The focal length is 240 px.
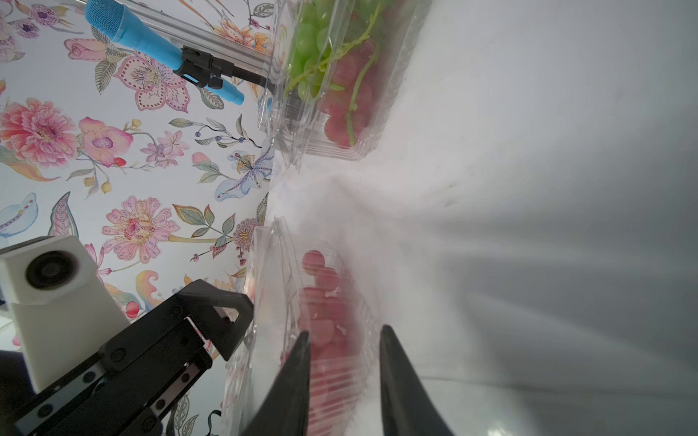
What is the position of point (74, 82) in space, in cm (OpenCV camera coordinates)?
(-58.1, -25.7, 53.0)

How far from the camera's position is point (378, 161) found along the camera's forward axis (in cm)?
17.2

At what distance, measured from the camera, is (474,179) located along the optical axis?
101 millimetres

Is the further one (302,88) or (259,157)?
(259,157)

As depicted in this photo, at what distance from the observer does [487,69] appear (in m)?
0.101

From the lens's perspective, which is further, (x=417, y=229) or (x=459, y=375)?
(x=417, y=229)

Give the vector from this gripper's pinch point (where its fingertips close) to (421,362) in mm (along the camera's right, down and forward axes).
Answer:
(37, 17, 20)

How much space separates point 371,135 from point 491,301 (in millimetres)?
127

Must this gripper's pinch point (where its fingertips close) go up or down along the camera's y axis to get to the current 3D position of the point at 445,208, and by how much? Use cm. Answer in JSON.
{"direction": "up", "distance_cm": 5.1}

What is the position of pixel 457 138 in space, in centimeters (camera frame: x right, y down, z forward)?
(5.3, -3.0, 11.1)

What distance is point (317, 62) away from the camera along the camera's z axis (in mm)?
159

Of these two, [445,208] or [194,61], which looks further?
[194,61]

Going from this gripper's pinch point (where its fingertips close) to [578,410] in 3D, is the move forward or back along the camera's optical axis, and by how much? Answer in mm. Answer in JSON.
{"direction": "back", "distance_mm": 29}

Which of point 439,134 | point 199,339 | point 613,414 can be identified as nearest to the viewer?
point 613,414

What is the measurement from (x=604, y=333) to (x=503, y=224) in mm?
37

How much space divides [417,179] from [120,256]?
2.396 ft

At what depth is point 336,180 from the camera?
235mm

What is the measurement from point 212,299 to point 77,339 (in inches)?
3.01

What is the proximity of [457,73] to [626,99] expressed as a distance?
64 mm

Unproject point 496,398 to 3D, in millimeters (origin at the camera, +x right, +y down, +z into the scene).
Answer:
(54, 61, 84)

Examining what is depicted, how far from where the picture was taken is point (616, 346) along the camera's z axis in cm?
6.1

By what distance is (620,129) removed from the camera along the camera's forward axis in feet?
0.211

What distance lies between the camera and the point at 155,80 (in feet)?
1.930

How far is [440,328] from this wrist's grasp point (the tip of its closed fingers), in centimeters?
4.6

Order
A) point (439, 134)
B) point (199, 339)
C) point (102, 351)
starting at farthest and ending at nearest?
point (199, 339) > point (102, 351) > point (439, 134)

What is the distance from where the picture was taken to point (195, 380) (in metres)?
0.187
